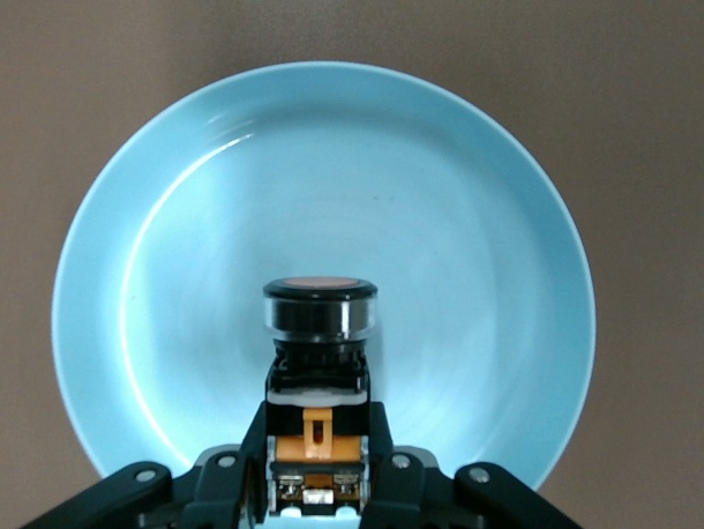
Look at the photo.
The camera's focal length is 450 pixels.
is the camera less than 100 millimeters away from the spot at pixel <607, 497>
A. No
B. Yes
A.
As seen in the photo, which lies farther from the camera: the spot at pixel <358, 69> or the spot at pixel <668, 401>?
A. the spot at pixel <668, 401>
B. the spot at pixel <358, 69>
A.
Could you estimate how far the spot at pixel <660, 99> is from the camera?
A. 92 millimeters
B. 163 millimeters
B.
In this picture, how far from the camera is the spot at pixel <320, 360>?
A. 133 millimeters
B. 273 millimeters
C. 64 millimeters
A.
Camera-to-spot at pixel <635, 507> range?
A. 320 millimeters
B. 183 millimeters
B.
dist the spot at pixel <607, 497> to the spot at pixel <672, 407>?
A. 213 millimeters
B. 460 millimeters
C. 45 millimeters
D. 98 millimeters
C.
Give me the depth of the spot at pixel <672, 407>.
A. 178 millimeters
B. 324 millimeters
A.
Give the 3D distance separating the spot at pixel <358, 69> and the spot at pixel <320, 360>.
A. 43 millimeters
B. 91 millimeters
B.
